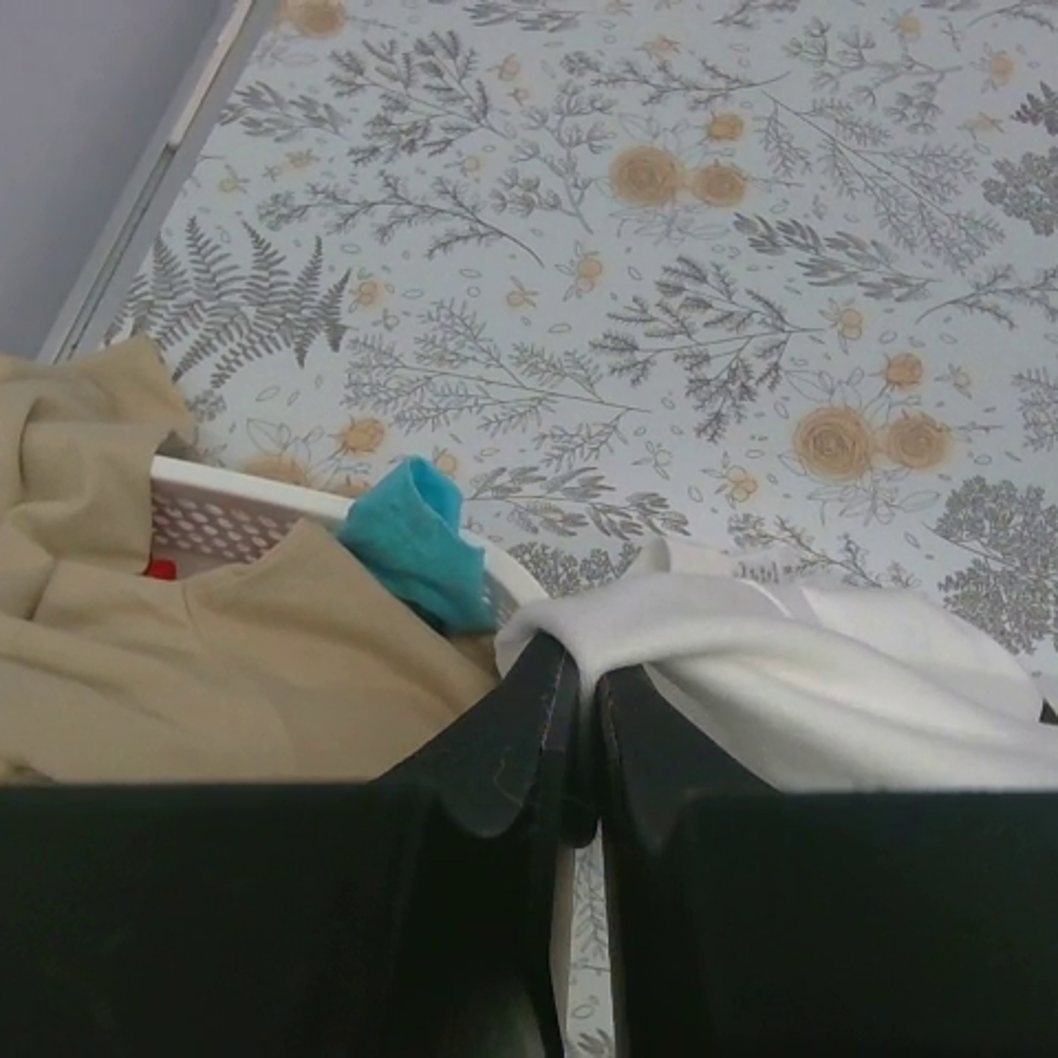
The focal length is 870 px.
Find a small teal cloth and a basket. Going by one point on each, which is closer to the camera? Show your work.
Small teal cloth: at (400, 530), depth ≈ 30.8 cm
Basket: at (219, 516), depth ≈ 34.8 cm
Compare the depths: 30.8 < 34.8
Closer: small teal cloth
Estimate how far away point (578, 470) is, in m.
0.423
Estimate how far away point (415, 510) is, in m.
0.303
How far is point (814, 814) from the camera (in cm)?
3.4
